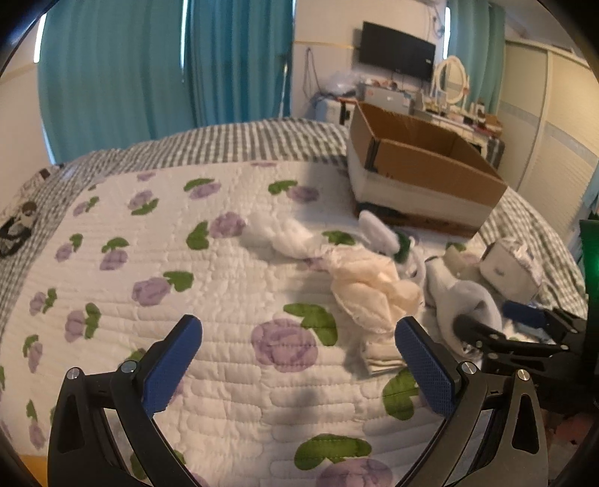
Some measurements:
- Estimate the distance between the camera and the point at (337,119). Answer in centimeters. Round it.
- I'd estimate 149 cm.
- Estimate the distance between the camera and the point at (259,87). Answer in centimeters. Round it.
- I'd estimate 166 cm.
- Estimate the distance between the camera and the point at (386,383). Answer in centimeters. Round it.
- I'd estimate 14 cm.
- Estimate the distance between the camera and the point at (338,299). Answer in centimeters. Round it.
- I'd estimate 17 cm.
